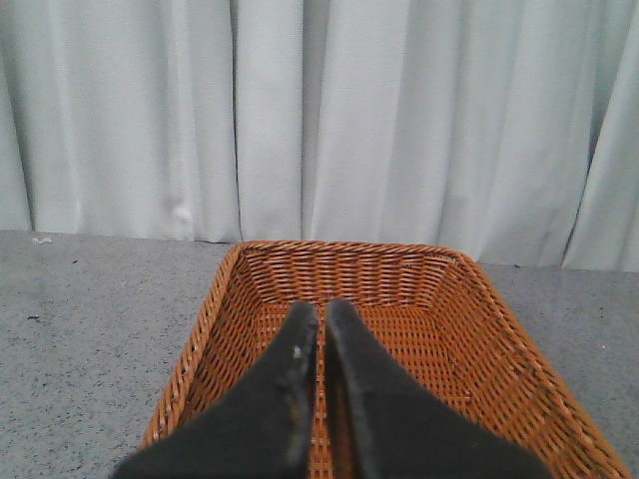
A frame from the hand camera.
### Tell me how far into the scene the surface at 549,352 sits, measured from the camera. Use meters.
~0.468 meters

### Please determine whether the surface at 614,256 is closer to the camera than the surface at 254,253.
nope

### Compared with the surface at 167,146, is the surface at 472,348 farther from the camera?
nope

